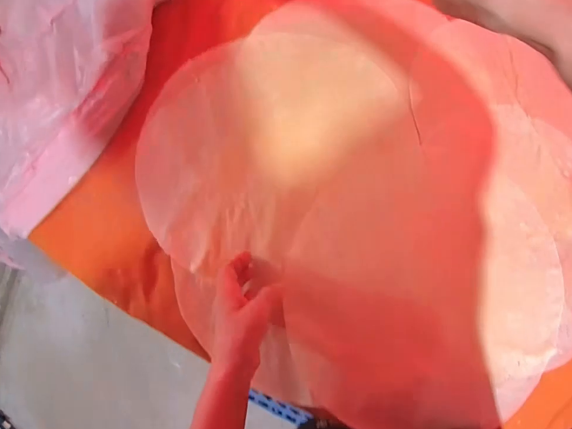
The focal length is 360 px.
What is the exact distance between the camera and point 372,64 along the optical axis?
0.477m

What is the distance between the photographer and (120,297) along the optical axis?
1.440ft

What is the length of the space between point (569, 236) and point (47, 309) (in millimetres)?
1666

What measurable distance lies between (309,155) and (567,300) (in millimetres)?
409

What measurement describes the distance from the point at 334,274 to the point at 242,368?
0.162 meters

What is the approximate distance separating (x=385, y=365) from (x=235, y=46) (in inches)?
19.13

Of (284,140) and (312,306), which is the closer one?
(312,306)

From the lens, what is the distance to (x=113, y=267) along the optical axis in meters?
0.444

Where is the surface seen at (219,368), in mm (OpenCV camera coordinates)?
(-59, 133, 290)

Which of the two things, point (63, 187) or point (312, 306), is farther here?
point (63, 187)

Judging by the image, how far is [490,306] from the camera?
0.383 m

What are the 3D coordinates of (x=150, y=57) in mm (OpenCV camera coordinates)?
(-214, -253, 510)

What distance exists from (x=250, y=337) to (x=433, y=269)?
234 mm

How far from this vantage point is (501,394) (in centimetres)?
35.7

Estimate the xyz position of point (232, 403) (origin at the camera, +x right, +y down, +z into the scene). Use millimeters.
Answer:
(-50, 170, 294)

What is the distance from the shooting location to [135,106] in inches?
19.44

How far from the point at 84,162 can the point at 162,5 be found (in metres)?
0.309

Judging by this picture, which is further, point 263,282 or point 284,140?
point 284,140

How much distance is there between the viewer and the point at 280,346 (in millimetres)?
395

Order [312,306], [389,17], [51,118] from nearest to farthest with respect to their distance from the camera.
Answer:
[312,306]
[51,118]
[389,17]

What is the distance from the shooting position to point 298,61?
0.488 meters

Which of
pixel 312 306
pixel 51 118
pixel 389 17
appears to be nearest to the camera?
pixel 312 306

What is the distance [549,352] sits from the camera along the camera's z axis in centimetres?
36.3
